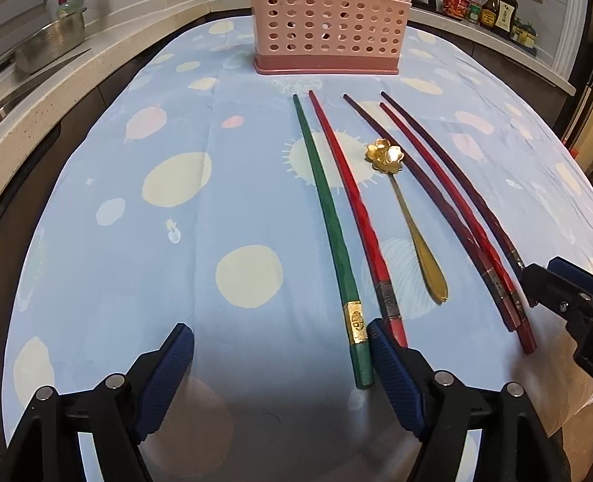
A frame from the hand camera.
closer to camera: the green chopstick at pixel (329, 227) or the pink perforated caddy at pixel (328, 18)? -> The green chopstick.
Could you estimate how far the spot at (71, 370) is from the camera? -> Its depth is about 9.7 centimeters.
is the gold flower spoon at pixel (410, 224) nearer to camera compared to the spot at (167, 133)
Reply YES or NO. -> YES
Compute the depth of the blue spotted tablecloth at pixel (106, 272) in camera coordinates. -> 13.1 centimeters, roughly.
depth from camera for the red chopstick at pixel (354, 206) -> Estimated at 15.8 centimeters.
